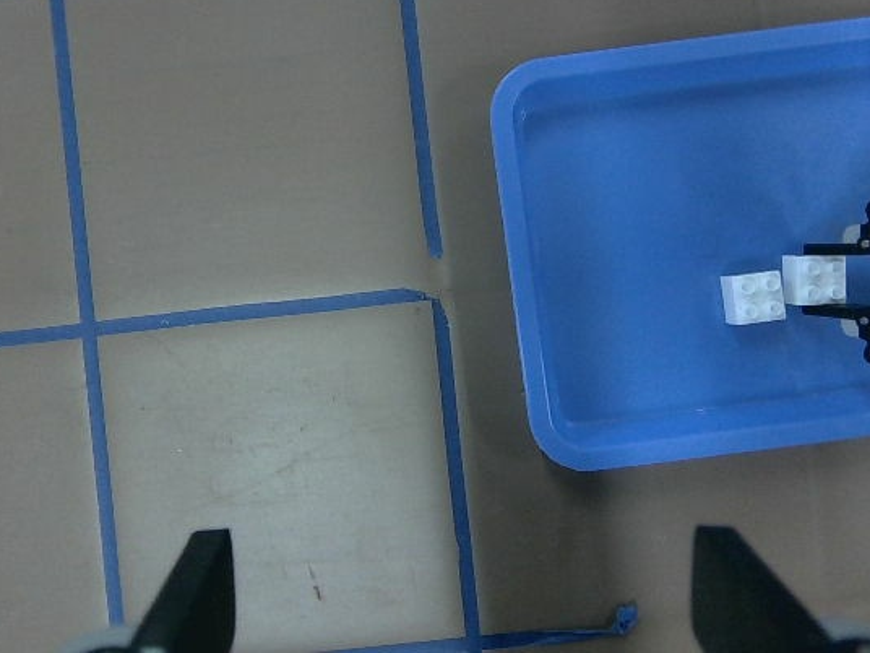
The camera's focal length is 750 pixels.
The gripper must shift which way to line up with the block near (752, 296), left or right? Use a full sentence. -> The block near (752, 296) is positioned to the gripper's right.
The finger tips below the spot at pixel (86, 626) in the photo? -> No.
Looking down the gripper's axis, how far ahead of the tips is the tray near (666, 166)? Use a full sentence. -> To be level with the tray near (666, 166), the gripper must still advance 36.6 cm.
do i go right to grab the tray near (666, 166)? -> yes
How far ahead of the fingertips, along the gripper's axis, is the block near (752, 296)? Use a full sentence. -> The gripper's remaining advance to be level with the block near (752, 296) is 33.4 cm.
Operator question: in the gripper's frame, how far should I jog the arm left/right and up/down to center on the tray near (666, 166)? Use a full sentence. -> The sideways and vertical offset from the gripper's axis to the tray near (666, 166) is 16.0 cm right and 8.5 cm up.
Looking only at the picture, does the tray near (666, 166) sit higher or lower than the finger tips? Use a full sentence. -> The tray near (666, 166) is higher in the picture.
